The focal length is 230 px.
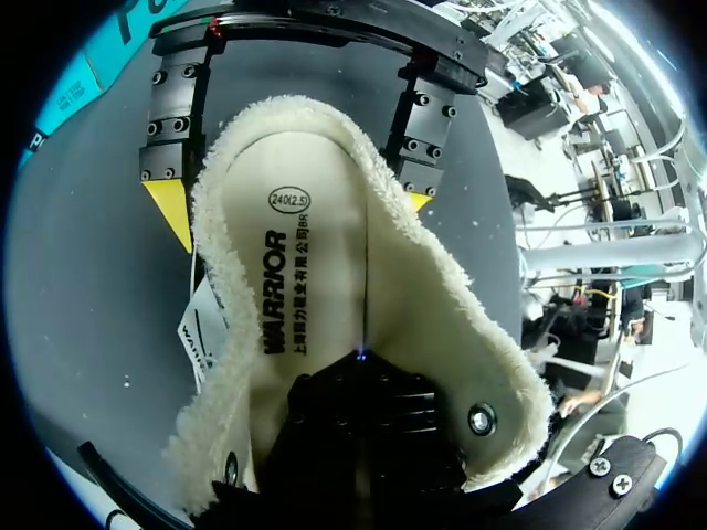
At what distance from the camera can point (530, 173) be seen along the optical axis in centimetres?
152.1

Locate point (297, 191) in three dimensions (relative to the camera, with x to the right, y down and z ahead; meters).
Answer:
(-0.026, -0.033, 0.091)

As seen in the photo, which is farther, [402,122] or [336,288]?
[336,288]

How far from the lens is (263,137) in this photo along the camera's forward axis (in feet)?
0.26

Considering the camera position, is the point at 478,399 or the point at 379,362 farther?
the point at 379,362

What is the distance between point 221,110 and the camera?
100 millimetres

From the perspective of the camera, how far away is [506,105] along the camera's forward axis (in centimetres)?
128.6

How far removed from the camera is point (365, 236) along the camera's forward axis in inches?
3.98

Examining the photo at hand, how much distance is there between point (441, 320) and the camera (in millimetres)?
73

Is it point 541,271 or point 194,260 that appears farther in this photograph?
point 541,271

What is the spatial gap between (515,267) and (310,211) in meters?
0.19

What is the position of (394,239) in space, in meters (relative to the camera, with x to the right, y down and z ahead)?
(0.013, -0.012, 0.085)

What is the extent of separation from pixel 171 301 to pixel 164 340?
0.074ft

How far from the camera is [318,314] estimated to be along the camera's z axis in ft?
0.33

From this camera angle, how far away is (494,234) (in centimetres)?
17.1

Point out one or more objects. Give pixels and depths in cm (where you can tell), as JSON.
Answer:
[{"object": "insole", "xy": [320, 265], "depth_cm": 9.9}, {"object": "white paper tag", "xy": [199, 330]}]

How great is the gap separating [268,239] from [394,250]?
0.167ft

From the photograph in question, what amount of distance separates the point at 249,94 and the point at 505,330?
27.0 centimetres
